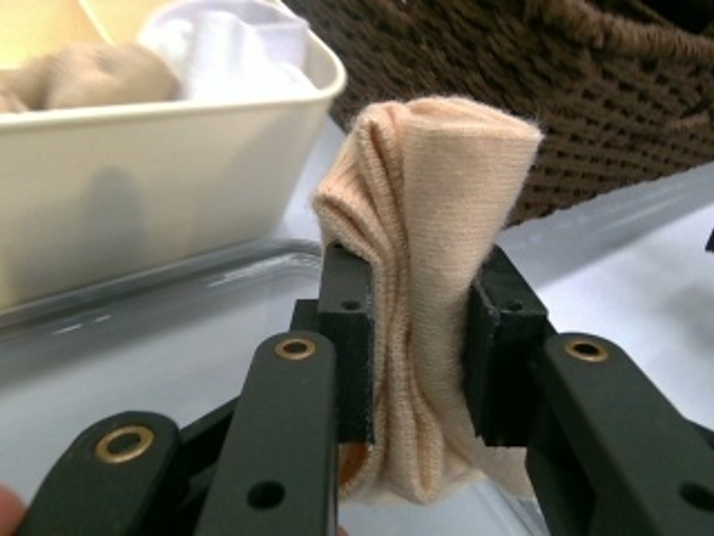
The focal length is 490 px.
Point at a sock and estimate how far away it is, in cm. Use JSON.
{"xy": [425, 302], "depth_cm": 9.2}
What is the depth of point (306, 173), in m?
0.256
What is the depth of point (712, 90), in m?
0.276
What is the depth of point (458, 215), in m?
0.085
